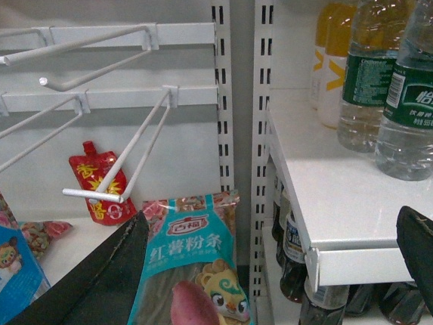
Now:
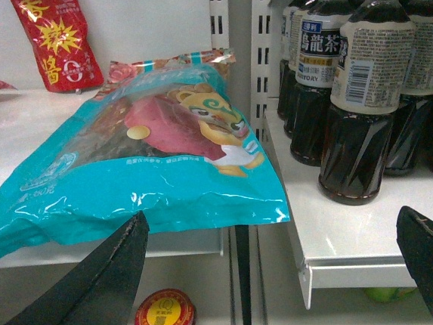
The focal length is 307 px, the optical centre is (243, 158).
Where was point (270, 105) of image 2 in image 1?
[266, 222]
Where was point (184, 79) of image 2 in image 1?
[204, 255]
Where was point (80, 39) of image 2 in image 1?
[120, 189]
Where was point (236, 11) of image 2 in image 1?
[242, 161]
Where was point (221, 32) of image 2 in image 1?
[229, 176]
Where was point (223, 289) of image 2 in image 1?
out of view
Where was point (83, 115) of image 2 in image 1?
hidden
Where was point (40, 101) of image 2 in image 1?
[90, 239]
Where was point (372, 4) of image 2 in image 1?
hidden
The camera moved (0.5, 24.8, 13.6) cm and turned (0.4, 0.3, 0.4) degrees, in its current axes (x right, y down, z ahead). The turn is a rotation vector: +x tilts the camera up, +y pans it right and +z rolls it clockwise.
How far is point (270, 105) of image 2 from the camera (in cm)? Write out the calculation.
In image 1: (266, 222)
Lens distortion: small
With the camera's turn undone = (266, 222) rotated by (-0.4, -0.3, -0.4) degrees = (265, 224)
Shift in y = 224 − 105 = 119 px
Pixels from centre = 224 − 158 = 66 px
Depth = (focal length × move down − pixels from centre × move ahead) / shift = (307 × 24.8 − 66 × 13.6) / 119 = (7613.6 − 897.6) / 119 = 6716 / 119 = 56.4 cm
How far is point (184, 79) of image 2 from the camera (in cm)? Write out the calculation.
In image 1: (204, 255)
Lens distortion: small
With the camera's turn undone = (204, 255) rotated by (-0.4, -0.3, -0.4) degrees = (203, 258)
Shift in y = 258 − 79 = 179 px
Pixels from centre = 258 − 158 = 100 px
Depth = (focal length × move down − pixels from centre × move ahead) / shift = (307 × 24.8 − 100 × 13.6) / 179 = (7613.6 − 1360) / 179 = 6253.6 / 179 = 34.9 cm
